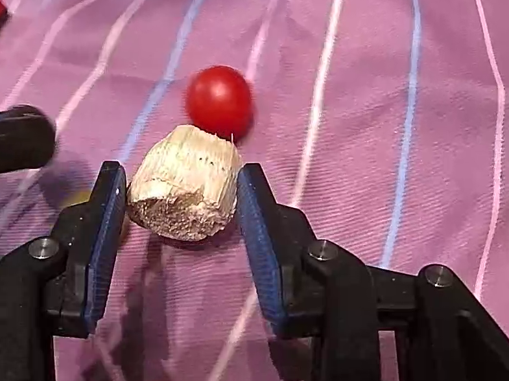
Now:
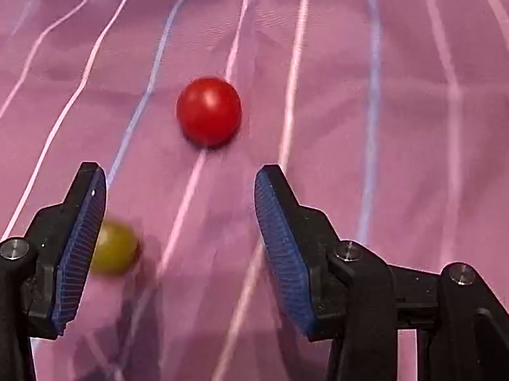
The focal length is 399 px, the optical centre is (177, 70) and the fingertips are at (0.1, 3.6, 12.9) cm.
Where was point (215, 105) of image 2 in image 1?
[223, 95]
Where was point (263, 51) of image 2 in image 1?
[292, 41]
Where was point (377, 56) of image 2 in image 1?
[417, 52]
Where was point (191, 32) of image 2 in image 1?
[216, 19]
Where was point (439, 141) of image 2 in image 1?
[479, 149]
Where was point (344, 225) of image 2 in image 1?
[368, 238]
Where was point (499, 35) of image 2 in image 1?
out of view
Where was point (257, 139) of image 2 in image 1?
[278, 136]
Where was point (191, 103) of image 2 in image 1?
[199, 93]
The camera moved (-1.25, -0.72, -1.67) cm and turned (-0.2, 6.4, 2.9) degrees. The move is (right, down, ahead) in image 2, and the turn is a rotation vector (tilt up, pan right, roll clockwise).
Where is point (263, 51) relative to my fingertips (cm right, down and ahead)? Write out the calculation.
Same point in image 1: (292, 41)
Lens distortion: too large to triangulate
Depth by eye ≈ 21.7 cm
Right of the camera = (x - centre x) · depth / focal length = (263 - 177) · 21.7 / 399 = 4.7 cm
Down from the camera = (y - centre y) · depth / focal length = (51 - 70) · 21.7 / 399 = -1.0 cm
Offset = (right, down, depth) - fingertips = (4.7, -1.0, 21.7) - (0.1, 3.6, 12.9) = (4.6, -4.6, 8.8) cm
Would the fingertips close on that exact spot? no
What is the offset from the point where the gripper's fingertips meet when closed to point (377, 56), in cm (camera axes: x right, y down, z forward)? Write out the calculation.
Same point in image 1: (417, 52)
Lens distortion: too large to triangulate
Depth by eye ≈ 19.4 cm
Right of the camera ≈ 10.7 cm
Down from the camera ≈ -0.8 cm
Offset = (right, down, depth) - fingertips = (10.7, -0.8, 19.4) - (0.1, 3.6, 12.9) = (10.6, -4.4, 6.5) cm
Would the fingertips close on that exact spot? no
